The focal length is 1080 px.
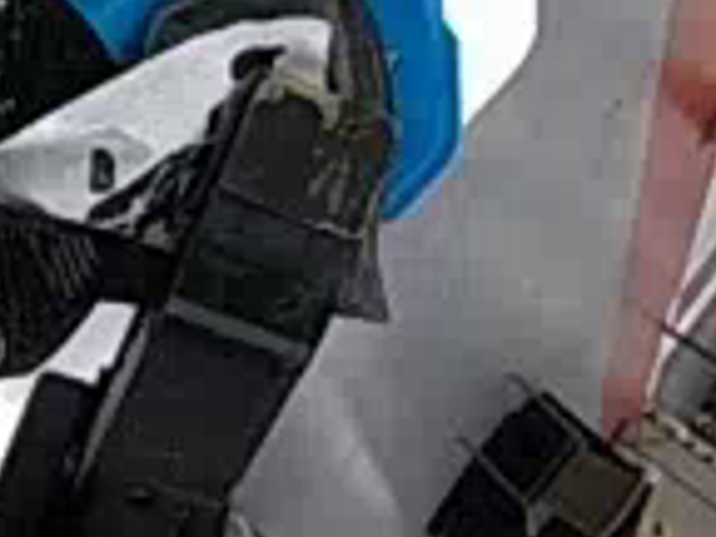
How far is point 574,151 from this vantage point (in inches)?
141.99

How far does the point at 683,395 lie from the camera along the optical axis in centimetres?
726.3

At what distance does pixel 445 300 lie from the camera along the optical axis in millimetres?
3466

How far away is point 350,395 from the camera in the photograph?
331.9 cm

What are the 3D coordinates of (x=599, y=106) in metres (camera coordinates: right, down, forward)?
(0.821, -0.549, 3.560)

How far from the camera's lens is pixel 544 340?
4.691m

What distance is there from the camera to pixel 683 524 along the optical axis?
254.15 inches

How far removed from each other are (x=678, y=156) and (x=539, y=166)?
60.57 inches

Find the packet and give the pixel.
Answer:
(156, 116)

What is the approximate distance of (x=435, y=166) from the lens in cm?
68.7

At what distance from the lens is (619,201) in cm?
432.4

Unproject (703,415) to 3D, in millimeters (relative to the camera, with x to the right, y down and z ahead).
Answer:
(2448, 1033, 7504)
